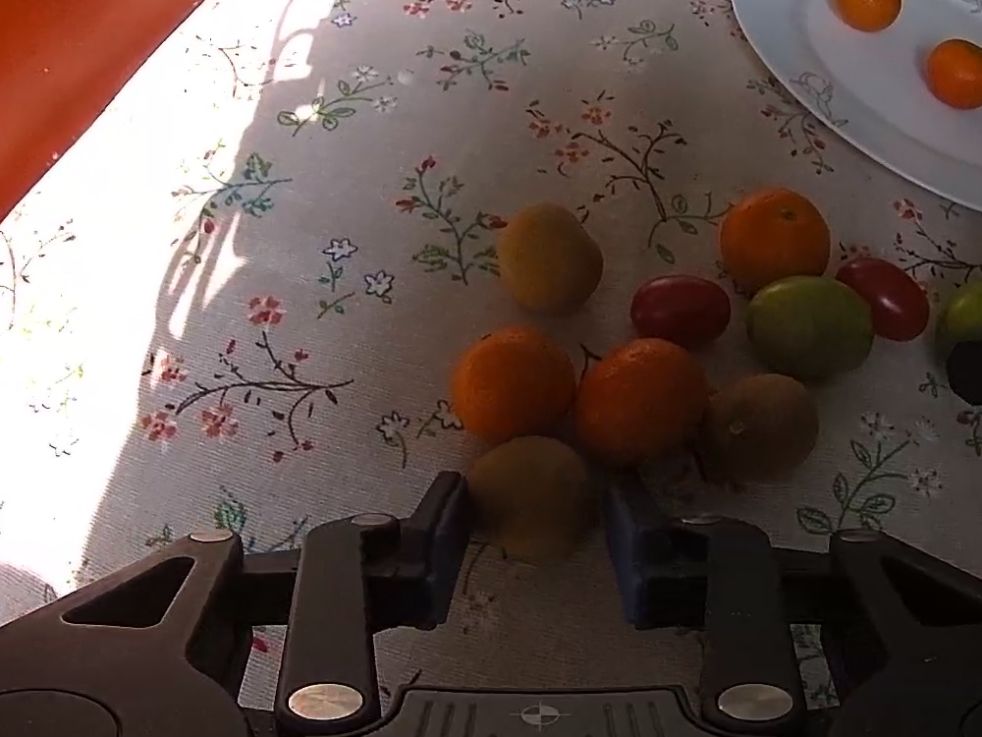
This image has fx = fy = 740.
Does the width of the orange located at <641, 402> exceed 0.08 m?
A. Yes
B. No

B.

